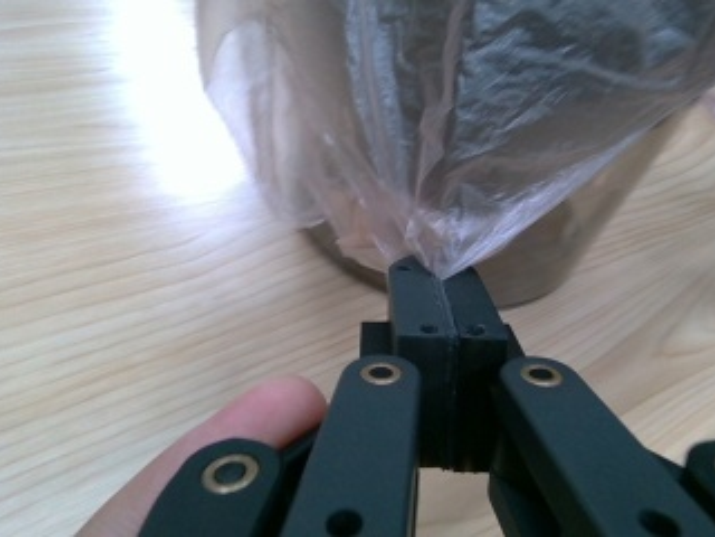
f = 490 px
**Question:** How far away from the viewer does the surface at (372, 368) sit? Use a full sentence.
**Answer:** The camera is separated from the surface at (372, 368) by 7.4 centimetres.

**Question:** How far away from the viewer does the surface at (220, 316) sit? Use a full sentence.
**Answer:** The camera is separated from the surface at (220, 316) by 17.6 centimetres.

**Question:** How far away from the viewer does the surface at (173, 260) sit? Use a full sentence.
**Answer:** The camera is separated from the surface at (173, 260) by 19.1 centimetres.

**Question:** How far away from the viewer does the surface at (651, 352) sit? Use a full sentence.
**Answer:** The camera is separated from the surface at (651, 352) by 18.6 centimetres.

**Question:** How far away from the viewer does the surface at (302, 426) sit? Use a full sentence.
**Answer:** The camera is separated from the surface at (302, 426) by 7.5 centimetres.

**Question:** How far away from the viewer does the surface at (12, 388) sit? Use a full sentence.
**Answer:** The camera is separated from the surface at (12, 388) by 15.1 centimetres.

